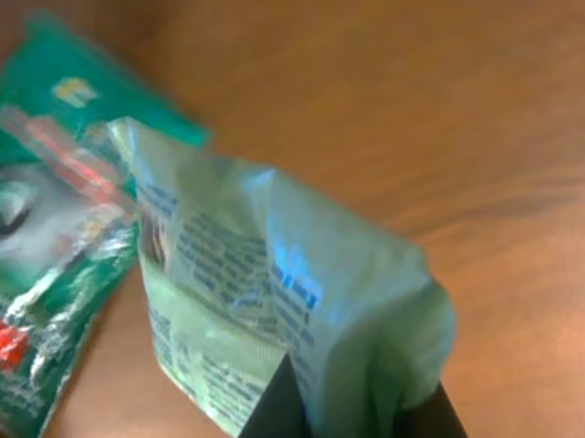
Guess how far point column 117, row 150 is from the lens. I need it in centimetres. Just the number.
32.1
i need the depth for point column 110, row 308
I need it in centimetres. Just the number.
38.3
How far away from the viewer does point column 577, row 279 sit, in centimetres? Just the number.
27.7
